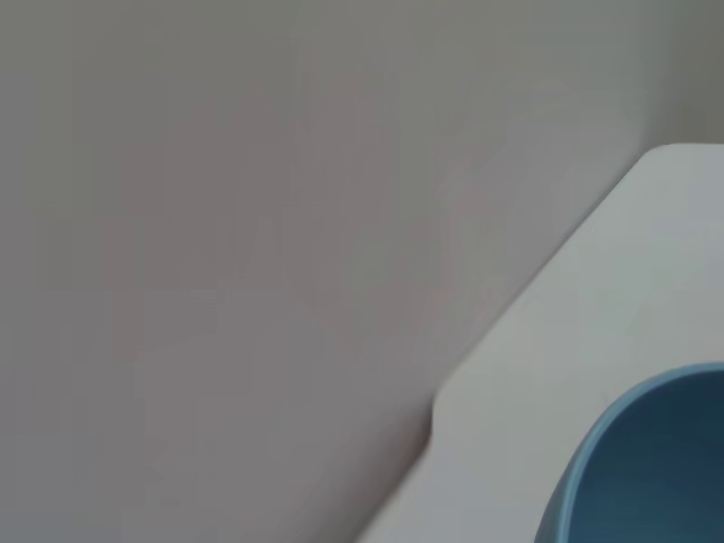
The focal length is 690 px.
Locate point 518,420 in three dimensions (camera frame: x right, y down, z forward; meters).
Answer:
(0.101, 0.090, 0.427)

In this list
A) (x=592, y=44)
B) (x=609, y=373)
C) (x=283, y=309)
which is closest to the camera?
(x=283, y=309)

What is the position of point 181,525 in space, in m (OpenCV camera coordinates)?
(-0.081, 0.118, 0.326)

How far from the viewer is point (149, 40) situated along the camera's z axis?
0.915 feet

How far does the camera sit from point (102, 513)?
0.295 m

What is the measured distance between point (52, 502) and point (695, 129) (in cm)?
73.5

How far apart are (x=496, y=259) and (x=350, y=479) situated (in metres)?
0.194

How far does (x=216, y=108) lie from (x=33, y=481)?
0.172 m

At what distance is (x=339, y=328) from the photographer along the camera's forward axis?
0.390 m

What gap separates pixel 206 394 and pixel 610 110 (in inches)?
17.53

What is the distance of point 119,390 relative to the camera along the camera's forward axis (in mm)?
293

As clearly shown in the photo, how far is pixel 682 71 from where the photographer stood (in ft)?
2.316

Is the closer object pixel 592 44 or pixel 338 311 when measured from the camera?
pixel 338 311

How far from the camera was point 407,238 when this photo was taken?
1.394 ft

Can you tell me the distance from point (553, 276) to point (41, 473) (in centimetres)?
39.5

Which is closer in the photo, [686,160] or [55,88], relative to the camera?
[55,88]

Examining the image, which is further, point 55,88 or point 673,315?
point 673,315

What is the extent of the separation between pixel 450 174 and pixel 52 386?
0.899 ft

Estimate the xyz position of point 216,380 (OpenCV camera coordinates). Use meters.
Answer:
(-0.066, 0.051, 0.331)

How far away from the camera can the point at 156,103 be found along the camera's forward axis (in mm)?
286

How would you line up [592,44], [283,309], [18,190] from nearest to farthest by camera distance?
[18,190] → [283,309] → [592,44]

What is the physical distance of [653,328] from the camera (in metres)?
0.458

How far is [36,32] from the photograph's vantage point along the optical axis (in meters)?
0.247
